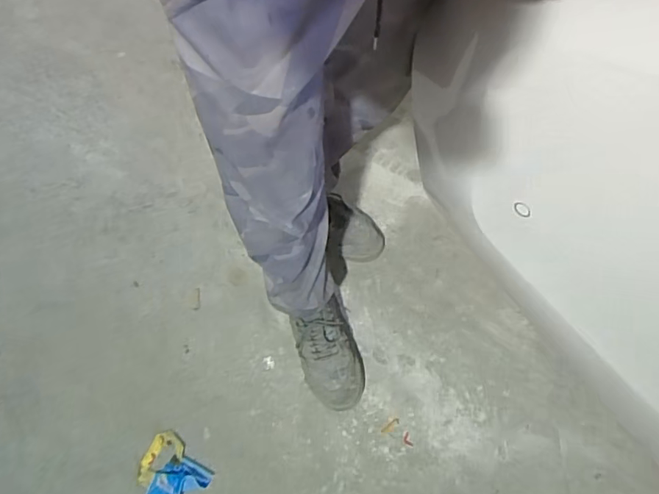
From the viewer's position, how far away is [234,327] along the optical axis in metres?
1.01

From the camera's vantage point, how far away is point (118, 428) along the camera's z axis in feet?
3.04

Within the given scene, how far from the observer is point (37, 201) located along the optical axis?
109.1 centimetres

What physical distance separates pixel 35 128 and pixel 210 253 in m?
0.53

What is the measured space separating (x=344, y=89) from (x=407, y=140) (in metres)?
0.50

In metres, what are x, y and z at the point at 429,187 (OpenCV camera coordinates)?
(0.140, -0.084, 0.711)

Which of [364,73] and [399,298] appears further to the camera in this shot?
[399,298]

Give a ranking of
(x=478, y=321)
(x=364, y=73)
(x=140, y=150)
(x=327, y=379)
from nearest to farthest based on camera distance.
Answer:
(x=364, y=73) < (x=327, y=379) < (x=478, y=321) < (x=140, y=150)

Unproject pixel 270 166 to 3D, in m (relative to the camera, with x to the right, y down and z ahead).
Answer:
(-0.065, -0.088, 0.555)

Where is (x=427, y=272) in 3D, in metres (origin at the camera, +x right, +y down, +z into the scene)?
(0.206, 0.052, 1.073)

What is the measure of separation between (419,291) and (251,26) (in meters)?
0.73

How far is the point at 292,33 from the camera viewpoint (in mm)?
453

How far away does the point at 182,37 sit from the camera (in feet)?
1.50

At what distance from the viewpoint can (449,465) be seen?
3.089 feet

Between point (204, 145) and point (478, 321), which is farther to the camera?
point (204, 145)

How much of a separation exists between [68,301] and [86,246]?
0.372 feet

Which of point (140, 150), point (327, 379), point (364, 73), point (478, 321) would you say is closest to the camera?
point (364, 73)

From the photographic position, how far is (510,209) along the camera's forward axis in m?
0.53

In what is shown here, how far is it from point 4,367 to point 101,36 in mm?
824

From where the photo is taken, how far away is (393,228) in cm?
109.9

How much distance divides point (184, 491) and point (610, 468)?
0.76 m

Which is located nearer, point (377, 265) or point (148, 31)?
point (377, 265)

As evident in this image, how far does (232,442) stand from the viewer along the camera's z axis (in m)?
0.93
